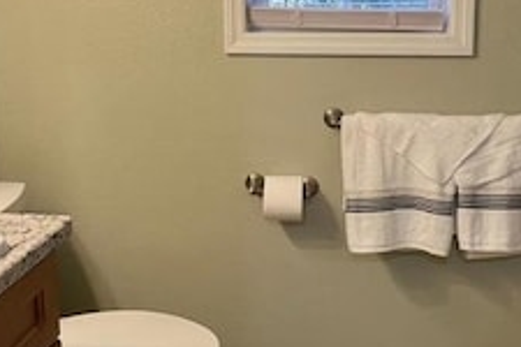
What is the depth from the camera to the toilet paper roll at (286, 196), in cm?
181.9
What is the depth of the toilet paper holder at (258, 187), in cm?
187.3
